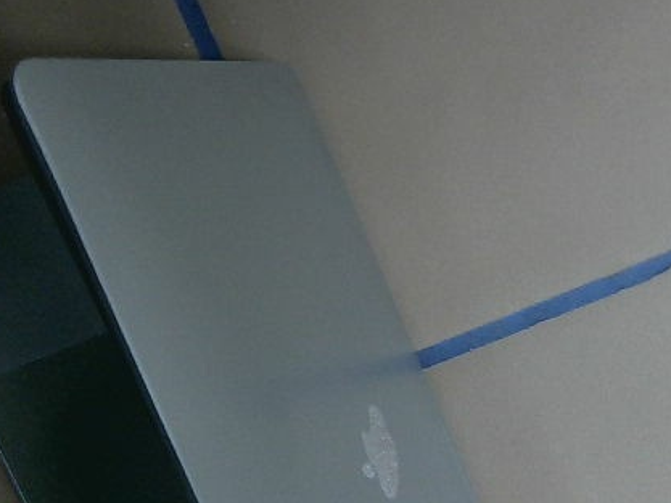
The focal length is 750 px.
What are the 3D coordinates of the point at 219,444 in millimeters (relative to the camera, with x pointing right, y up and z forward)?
(-27, -45, 175)

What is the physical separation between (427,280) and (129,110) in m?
0.208

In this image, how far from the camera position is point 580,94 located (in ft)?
1.142

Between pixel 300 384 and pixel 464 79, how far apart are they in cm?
18.7

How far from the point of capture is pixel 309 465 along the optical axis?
0.701 feet

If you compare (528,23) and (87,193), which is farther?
(528,23)

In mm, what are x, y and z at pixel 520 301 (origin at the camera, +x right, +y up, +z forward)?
(90, -24, 366)

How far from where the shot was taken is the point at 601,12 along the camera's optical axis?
34.1cm

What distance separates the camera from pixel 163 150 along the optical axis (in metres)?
0.199

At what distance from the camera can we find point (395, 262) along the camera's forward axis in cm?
36.6

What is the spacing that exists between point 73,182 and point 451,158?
0.754ft

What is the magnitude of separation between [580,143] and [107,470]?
0.942 feet

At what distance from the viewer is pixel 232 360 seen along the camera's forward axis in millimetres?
193

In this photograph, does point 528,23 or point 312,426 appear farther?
point 528,23

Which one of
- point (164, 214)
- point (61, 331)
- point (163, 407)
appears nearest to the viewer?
point (163, 407)

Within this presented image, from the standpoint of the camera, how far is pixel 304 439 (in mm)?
216

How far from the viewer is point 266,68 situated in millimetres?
311

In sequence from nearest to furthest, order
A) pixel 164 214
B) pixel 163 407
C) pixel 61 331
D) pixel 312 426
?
1. pixel 163 407
2. pixel 164 214
3. pixel 312 426
4. pixel 61 331

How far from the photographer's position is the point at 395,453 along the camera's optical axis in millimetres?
285

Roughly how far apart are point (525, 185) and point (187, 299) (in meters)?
0.219

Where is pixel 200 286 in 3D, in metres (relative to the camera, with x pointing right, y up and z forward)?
(-0.034, -0.009, 0.192)

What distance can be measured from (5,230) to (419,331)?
0.692 ft

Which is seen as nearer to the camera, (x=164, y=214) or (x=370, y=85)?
(x=164, y=214)
